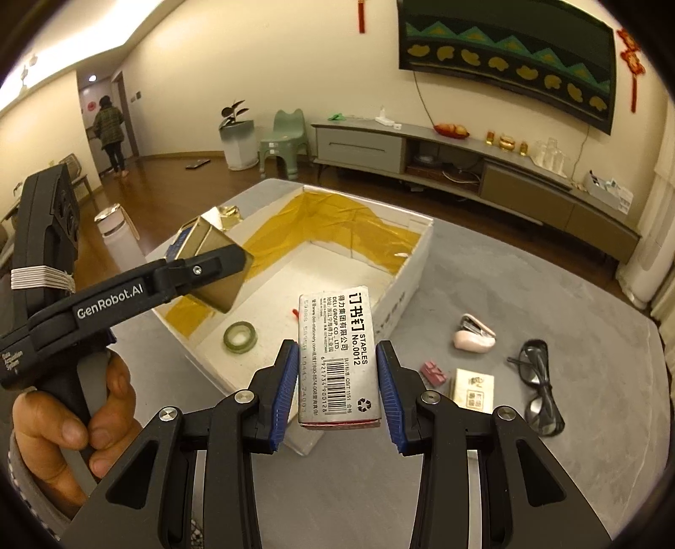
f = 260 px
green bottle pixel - Not in view
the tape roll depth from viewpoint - 0.34 m
